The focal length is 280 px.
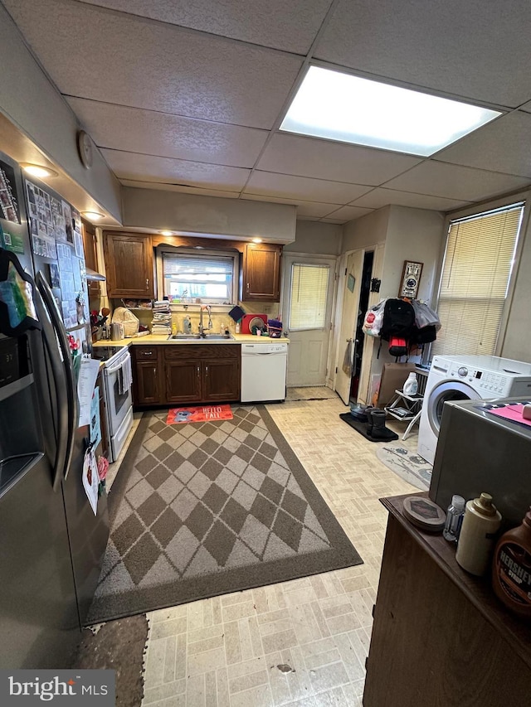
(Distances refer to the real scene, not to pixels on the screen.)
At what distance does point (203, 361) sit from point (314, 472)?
1869 millimetres

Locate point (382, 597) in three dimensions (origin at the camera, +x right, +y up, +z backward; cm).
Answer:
(39, -81, -92)

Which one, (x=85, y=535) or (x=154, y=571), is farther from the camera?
(x=154, y=571)

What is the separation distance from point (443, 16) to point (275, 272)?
2795 mm

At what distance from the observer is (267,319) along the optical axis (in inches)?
159

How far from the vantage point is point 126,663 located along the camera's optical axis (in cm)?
114

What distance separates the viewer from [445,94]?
141 cm

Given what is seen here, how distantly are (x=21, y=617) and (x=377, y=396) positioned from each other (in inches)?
134

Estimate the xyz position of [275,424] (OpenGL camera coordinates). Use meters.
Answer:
(0.12, -0.84, -3.25)

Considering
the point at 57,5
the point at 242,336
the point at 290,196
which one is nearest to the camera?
the point at 57,5

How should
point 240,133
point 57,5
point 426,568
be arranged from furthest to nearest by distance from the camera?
point 240,133 → point 57,5 → point 426,568

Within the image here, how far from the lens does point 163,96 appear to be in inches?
60.1

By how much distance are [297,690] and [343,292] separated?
3927 millimetres

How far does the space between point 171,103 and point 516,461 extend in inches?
88.4

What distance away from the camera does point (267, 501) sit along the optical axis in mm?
2047

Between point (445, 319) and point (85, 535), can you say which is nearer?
point (85, 535)

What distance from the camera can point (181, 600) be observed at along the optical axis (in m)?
1.38

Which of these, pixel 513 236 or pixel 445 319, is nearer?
pixel 513 236

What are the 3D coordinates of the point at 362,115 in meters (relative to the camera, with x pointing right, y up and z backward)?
(0.58, 1.44, -1.66)

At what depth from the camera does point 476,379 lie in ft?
6.95

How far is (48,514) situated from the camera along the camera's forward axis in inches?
36.9

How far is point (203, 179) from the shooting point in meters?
2.67

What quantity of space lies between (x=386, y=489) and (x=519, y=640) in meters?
1.84
